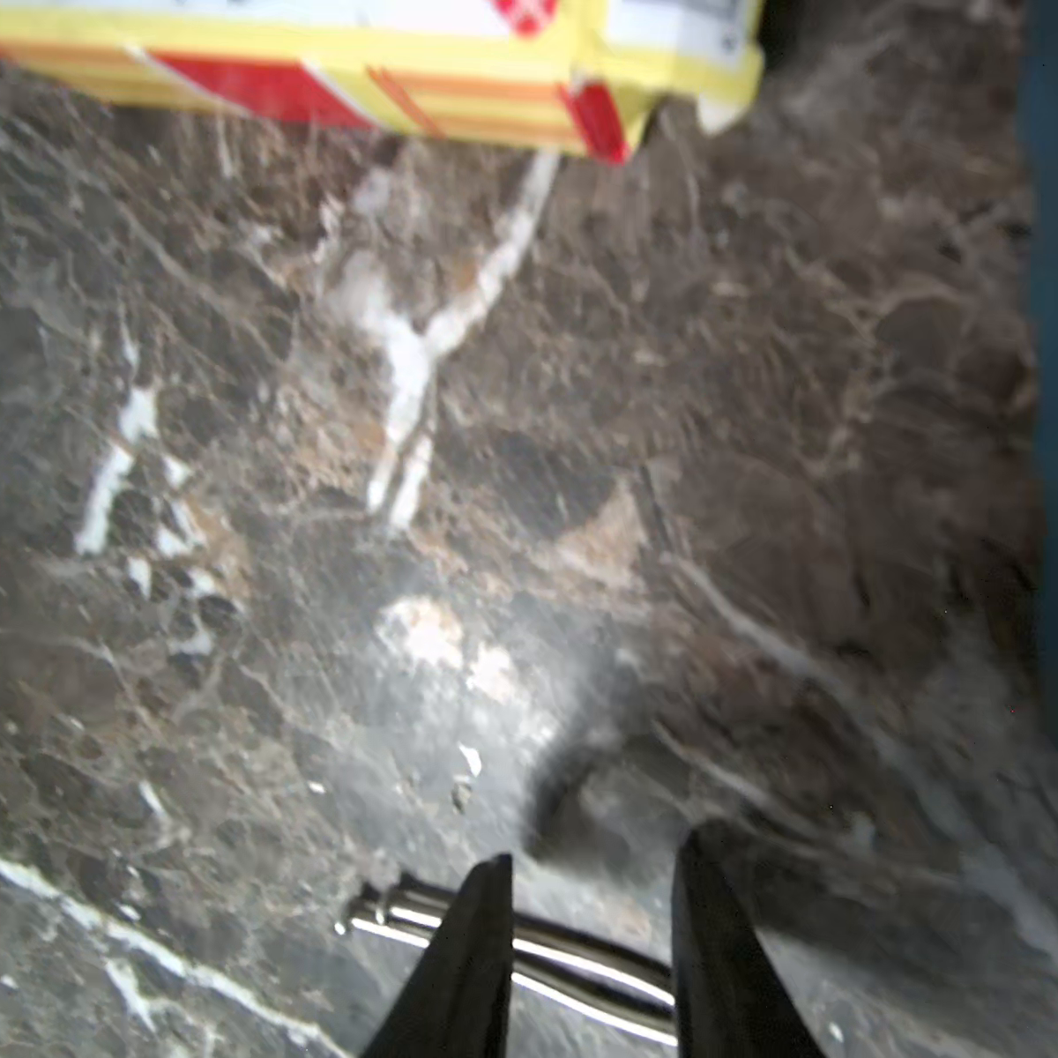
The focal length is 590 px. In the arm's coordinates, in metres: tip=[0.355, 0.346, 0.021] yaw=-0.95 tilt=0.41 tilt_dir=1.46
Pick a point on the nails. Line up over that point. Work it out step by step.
Nails: pixel (571, 964)
Spot straight below the gripper: (599, 856)
Offset right in the image ≈ -0.005 m
Offset up in the image ≈ -0.022 m
Image right, in the arm's axes = (cos(yaw), sin(yaw)) = (cos(-0.95), sin(-0.95)) = (0.582, -0.813)
Image up, in the arm's axes = (-sin(yaw), cos(yaw)) = (0.813, 0.582)
Move = offset right * image right + offset up * image up = -0.005 * (0.582, -0.813) + (-0.022) * (0.813, 0.582) = (-0.021, -0.009) m
Goal = tip + move = (0.355, 0.346) + (-0.021, -0.009) = (0.334, 0.337) m
Distance to move = sqrt((-0.021)^2 + (-0.009)^2) = 0.023 m
Already lined up (within 0.02 m)? 0.023 >= 0.02, so no
